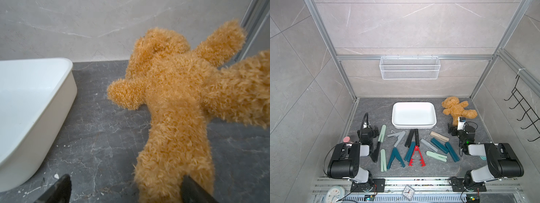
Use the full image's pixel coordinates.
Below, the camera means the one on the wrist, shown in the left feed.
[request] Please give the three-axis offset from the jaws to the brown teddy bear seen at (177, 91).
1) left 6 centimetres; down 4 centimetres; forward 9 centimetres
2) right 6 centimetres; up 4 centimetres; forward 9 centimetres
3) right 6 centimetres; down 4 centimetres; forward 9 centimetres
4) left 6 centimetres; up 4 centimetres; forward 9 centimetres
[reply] 2)
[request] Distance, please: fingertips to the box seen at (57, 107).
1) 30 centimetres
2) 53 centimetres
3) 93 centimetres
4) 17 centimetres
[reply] 4)
